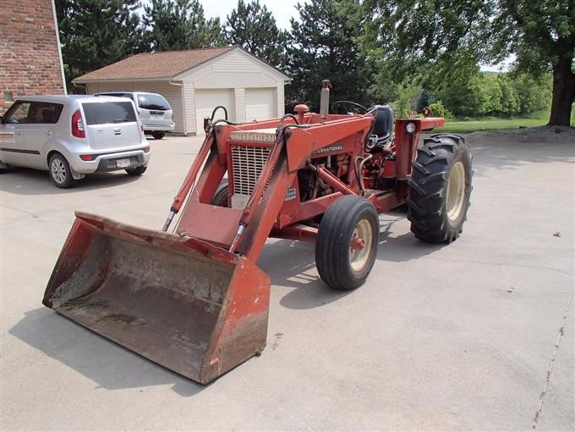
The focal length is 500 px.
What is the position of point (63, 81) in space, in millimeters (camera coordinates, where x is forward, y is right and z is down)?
(13703, -6115, -3664)

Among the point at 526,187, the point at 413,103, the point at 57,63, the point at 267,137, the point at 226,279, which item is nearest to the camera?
the point at 226,279

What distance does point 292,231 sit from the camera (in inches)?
183

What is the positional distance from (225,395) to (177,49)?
3320 centimetres

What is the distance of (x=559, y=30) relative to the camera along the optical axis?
13406 millimetres

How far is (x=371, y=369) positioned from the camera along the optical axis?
3.26 meters

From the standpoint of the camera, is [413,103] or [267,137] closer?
[267,137]

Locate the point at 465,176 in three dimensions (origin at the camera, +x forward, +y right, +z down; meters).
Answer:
(6.11, 2.17, -0.48)

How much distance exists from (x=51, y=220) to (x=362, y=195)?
179 inches

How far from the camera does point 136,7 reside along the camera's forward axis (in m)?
31.9

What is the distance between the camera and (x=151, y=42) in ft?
108

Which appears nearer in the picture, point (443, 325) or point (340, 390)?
point (340, 390)

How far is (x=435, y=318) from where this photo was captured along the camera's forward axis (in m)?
3.96

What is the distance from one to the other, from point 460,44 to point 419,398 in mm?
15293

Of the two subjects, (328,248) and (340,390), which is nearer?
(340,390)

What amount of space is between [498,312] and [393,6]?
14.5 meters

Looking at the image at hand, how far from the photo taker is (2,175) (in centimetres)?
1080

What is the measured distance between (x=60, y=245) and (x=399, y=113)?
2553cm

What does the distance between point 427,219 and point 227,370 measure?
3007 mm

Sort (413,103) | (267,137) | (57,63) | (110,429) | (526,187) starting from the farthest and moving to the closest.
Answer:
(413,103), (57,63), (526,187), (267,137), (110,429)

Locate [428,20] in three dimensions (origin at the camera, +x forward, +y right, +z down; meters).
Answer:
(15.77, 4.43, -6.13)

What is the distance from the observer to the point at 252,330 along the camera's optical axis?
3299 mm

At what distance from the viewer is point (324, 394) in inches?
118
